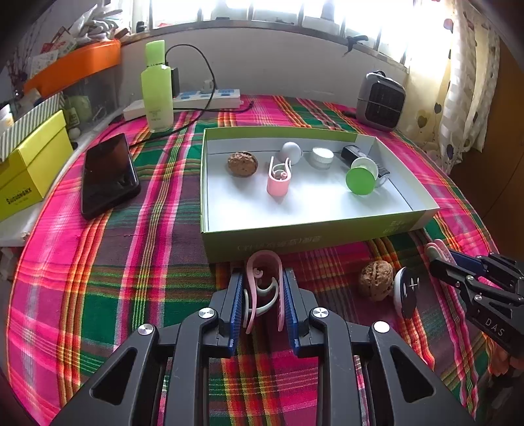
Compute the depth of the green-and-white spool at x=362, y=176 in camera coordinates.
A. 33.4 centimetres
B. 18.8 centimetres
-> B. 18.8 centimetres
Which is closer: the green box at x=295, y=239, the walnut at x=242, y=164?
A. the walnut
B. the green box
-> B. the green box
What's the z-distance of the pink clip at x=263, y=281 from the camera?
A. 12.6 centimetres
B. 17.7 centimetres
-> A. 12.6 centimetres
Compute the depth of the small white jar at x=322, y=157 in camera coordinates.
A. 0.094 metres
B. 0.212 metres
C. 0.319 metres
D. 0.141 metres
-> B. 0.212 metres
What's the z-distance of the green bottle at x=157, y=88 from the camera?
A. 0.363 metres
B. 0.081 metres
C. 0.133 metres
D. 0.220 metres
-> D. 0.220 metres
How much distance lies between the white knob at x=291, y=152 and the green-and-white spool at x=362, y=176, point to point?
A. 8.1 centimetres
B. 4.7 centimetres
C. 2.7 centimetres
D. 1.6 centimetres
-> A. 8.1 centimetres
